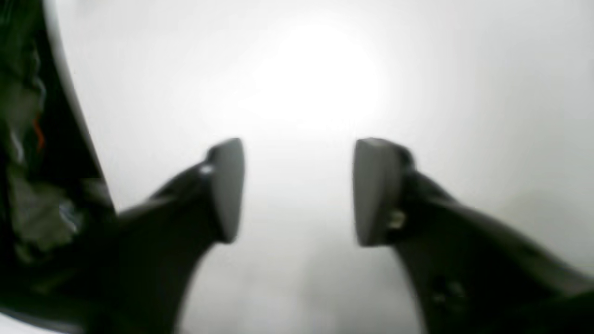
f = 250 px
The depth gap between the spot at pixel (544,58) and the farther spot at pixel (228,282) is 4.5 in.
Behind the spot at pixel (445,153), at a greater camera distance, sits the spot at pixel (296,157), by 2.0 in.
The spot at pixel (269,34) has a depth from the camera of 11.0 in.
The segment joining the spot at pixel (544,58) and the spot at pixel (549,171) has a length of 3.5 in.
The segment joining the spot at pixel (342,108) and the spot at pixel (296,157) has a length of 2.7 in.
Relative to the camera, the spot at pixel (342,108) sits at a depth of 9.9 in.
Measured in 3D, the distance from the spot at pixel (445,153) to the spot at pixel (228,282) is 10.9 in.
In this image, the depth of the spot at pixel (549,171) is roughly 7.6 in.
